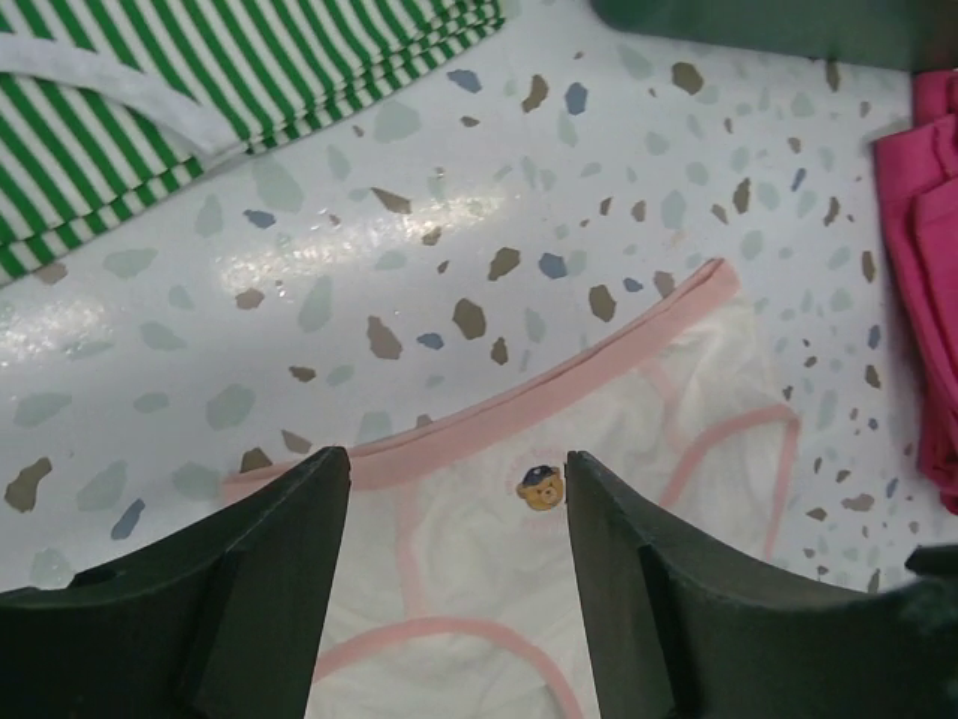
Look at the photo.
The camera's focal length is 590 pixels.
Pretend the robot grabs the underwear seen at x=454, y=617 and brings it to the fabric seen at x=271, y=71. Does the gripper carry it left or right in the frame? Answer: Left.
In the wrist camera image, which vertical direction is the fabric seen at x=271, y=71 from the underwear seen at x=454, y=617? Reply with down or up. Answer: Up.
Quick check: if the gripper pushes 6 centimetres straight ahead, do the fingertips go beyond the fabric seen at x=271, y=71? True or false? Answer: False.
